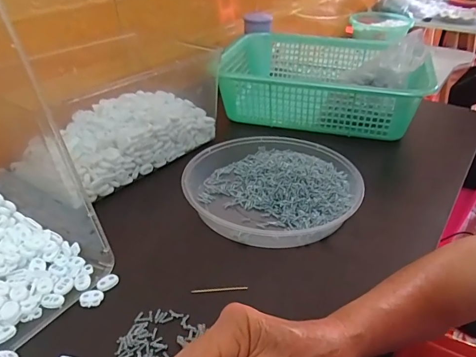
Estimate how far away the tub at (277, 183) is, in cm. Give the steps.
Edge pixels: (181, 190), (364, 190)
Physical span ≈ 25.1 cm
Span in the image = 364 - 181 = 183 px
Focal length ≈ 390 px
Depth = focal length * physical span / span in the image = 390 * 25.1 / 183 = 53.5 cm
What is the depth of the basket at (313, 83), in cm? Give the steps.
Edge pixels: (219, 63), (436, 89)
Physical span ≈ 42.1 cm
Span in the image = sqrt((436 - 219)^2 + (89 - 63)^2) = 219 px
Depth = focal length * physical span / span in the image = 390 * 42.1 / 219 = 75.0 cm
